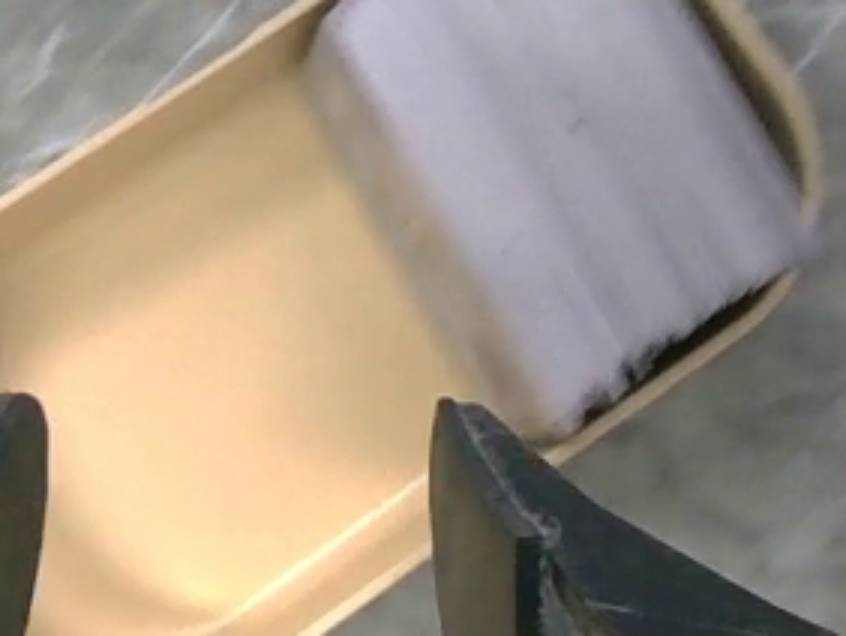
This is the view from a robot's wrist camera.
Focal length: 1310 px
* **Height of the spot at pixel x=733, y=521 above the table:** 0 cm
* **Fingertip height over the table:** 14 cm
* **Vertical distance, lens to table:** 29 cm
